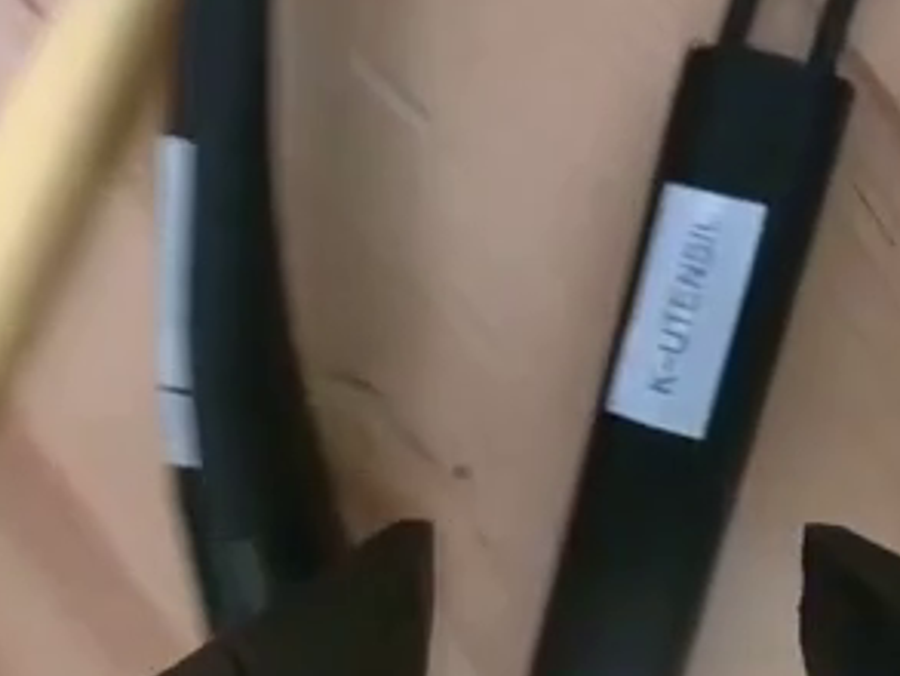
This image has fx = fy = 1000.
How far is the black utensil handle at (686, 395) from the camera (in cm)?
11.7
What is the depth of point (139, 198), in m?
0.146
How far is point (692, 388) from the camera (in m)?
0.114
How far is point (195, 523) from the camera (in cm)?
12.4
